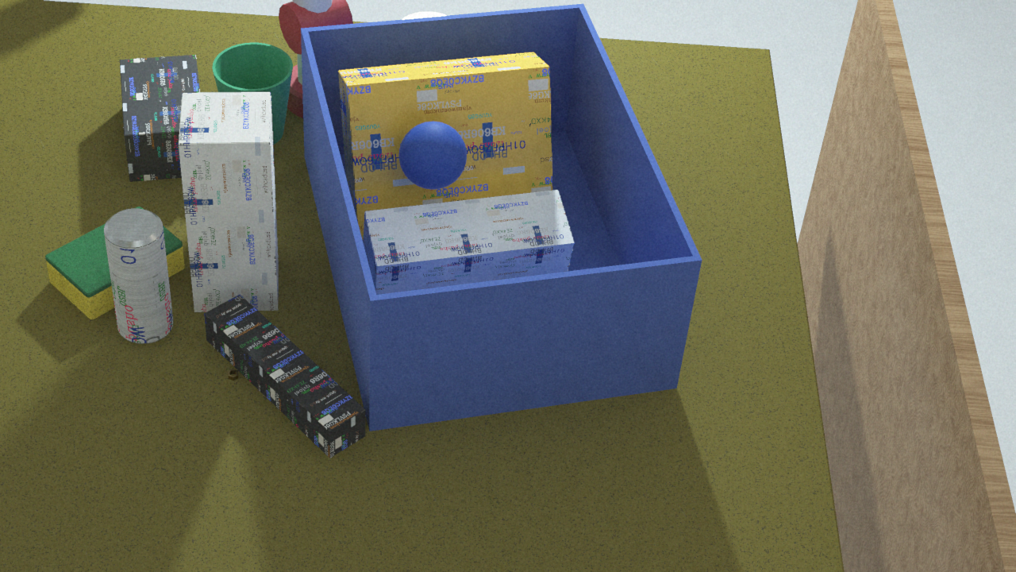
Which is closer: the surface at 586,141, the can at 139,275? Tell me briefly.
That would be the can at 139,275.
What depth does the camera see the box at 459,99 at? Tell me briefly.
It's about 1.67 m away.
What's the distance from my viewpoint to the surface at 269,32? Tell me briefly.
Approximately 1.99 m.
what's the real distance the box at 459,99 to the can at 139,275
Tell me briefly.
Roughly 0.36 m.
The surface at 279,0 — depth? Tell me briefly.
Estimated at 3.27 m.
